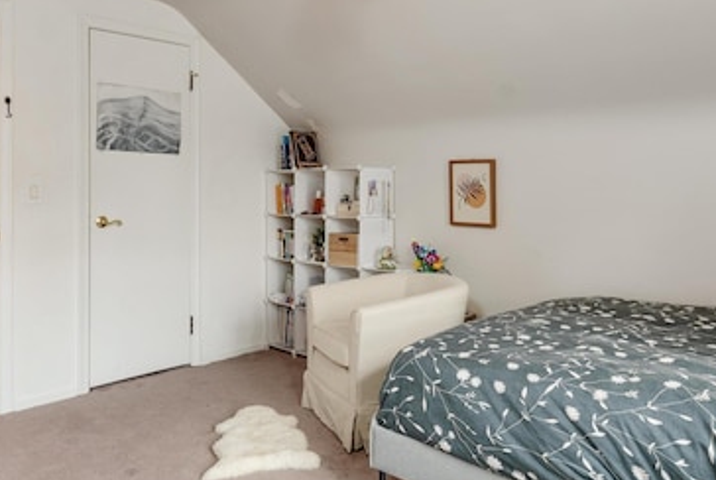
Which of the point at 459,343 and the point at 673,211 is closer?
the point at 459,343

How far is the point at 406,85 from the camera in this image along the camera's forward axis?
3.52m

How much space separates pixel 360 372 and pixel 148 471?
0.98 meters

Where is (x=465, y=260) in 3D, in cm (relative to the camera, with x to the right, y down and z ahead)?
(66, 12, 368)

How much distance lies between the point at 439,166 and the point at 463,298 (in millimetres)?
1028

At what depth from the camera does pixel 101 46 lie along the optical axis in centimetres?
365

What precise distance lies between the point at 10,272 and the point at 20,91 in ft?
3.17

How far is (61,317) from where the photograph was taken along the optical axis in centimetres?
359

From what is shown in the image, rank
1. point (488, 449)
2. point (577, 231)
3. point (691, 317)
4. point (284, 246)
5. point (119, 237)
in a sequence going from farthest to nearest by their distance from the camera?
point (284, 246), point (119, 237), point (577, 231), point (691, 317), point (488, 449)

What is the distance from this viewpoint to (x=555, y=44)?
2.75 metres

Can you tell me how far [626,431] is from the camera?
5.21 feet

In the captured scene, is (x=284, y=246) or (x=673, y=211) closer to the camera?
(x=673, y=211)

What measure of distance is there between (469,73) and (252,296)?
227 centimetres

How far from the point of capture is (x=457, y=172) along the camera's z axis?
3.67 metres

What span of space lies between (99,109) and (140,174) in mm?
445

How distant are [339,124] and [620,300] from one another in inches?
86.6

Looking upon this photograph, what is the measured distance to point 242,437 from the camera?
293cm

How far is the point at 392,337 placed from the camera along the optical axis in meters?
2.75

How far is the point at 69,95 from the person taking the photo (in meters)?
3.55

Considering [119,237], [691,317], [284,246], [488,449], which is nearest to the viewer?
[488,449]

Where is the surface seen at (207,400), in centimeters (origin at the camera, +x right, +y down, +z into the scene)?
(-83, 89, 351)

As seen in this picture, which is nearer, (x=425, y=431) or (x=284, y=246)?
(x=425, y=431)

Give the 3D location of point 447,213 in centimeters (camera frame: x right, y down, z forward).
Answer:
(56, -17, 375)
